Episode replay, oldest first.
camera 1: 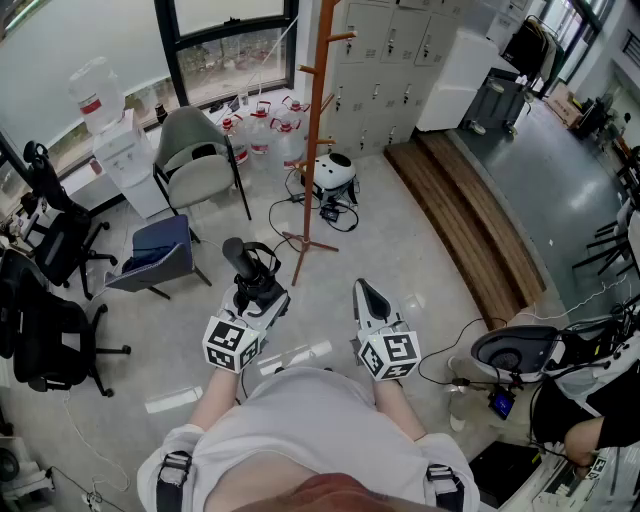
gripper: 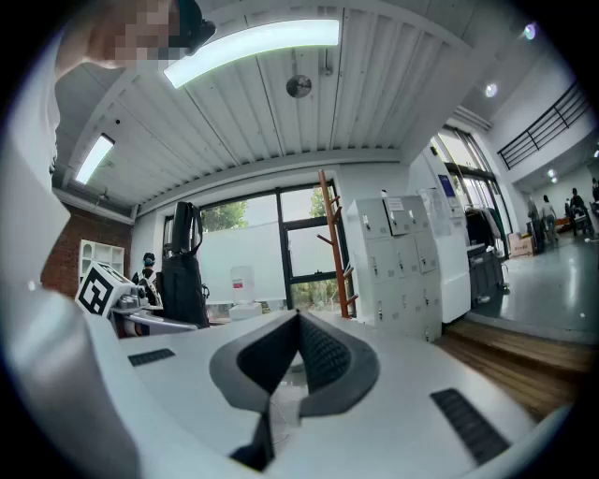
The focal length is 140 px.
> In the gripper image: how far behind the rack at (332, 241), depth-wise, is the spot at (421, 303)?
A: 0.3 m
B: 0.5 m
B
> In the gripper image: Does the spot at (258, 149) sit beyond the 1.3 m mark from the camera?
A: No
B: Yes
B
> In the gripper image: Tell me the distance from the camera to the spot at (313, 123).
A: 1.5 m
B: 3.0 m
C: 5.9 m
A
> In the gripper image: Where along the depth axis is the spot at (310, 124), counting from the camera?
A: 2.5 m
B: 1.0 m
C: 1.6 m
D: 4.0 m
C
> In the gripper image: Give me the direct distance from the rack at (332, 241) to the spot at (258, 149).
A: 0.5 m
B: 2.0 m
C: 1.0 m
B
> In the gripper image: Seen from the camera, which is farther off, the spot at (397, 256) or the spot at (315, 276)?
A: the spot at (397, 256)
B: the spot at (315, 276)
B
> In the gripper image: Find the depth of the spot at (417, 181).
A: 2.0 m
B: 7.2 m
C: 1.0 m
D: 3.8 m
A
